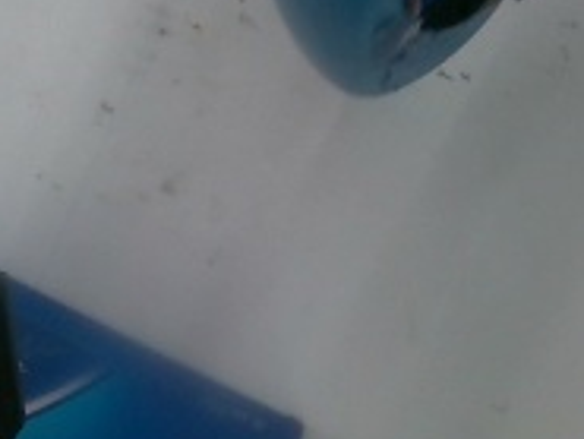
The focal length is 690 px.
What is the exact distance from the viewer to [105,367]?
0.993 feet

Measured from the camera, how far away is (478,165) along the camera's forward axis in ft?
1.094

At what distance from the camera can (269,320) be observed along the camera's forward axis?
1.133 ft

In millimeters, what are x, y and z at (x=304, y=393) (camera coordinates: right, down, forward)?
(6, 89, 346)

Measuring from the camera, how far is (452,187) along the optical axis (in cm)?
33.5

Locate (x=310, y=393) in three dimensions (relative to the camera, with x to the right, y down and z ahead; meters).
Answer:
(0.009, 0.089, 0.346)

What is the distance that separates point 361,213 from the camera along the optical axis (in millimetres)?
339

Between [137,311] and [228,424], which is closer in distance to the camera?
[228,424]

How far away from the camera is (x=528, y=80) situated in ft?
1.081

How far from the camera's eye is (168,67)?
0.341 meters

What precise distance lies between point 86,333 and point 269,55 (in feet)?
0.536

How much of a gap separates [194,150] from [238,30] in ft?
0.203

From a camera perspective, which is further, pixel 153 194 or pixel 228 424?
pixel 153 194

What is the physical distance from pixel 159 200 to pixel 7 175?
82 millimetres

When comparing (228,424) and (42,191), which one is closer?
(228,424)

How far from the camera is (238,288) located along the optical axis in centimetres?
34.5

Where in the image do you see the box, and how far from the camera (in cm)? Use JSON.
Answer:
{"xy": [108, 412], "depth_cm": 26.4}
